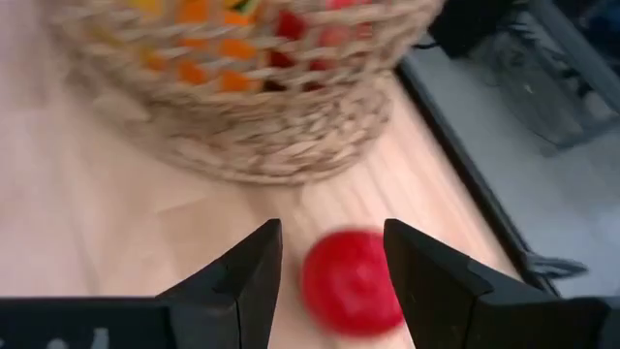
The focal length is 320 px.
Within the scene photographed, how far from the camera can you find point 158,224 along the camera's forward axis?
0.231 m

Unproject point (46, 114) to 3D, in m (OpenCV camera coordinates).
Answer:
(-0.196, -0.046, 0.233)

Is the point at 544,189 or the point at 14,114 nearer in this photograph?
the point at 14,114

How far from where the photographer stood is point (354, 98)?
13.98 inches

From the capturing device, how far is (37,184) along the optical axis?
211mm

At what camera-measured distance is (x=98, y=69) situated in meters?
0.251

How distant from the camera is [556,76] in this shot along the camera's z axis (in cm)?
219.0

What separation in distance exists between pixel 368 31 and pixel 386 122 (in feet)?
0.697

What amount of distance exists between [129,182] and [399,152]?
0.279 meters

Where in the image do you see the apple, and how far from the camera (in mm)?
(351, 282), 197 mm

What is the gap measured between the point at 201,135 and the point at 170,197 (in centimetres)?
5.6

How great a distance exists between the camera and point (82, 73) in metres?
0.246

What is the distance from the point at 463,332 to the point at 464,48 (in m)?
2.658

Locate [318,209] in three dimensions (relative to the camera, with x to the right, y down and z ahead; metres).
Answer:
(0.009, 0.031, 0.293)

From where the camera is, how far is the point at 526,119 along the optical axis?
2.302m

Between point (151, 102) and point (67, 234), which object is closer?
point (67, 234)

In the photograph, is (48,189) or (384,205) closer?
(48,189)

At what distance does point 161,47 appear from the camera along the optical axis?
0.534 ft
